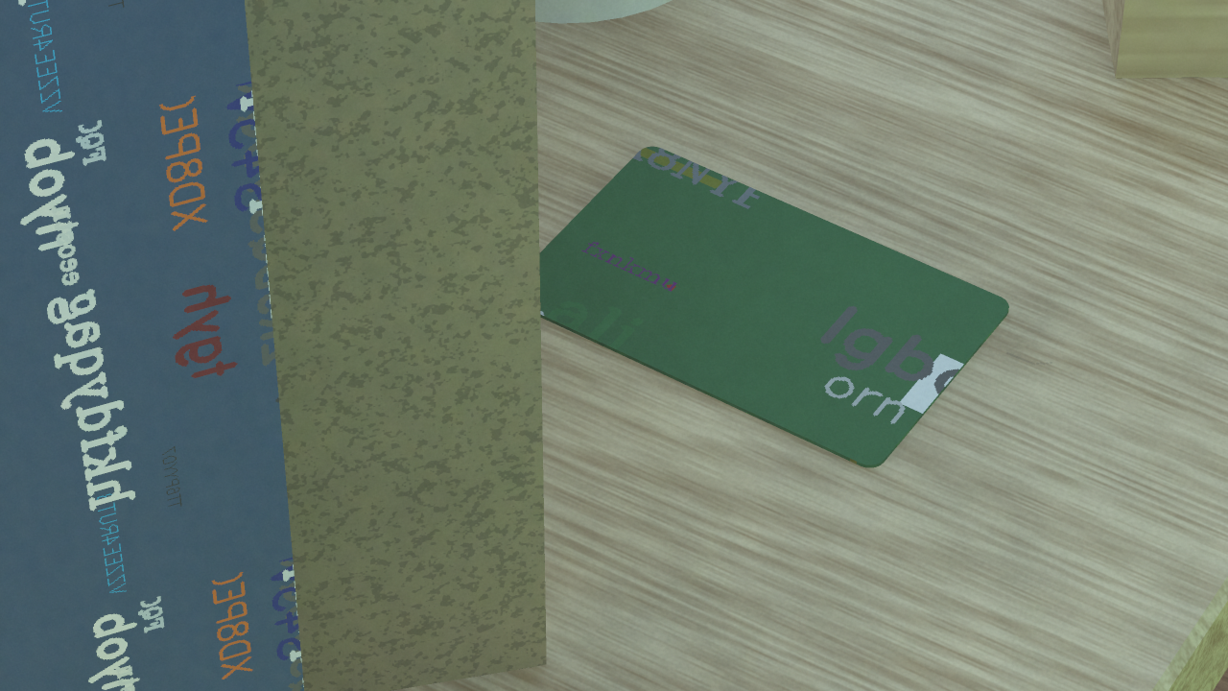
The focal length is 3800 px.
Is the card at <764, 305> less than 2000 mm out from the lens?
Yes
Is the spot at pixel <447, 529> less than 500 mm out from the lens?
No
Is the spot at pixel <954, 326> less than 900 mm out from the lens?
Yes
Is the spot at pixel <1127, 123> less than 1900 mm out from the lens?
Yes
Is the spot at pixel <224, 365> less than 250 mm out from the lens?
No
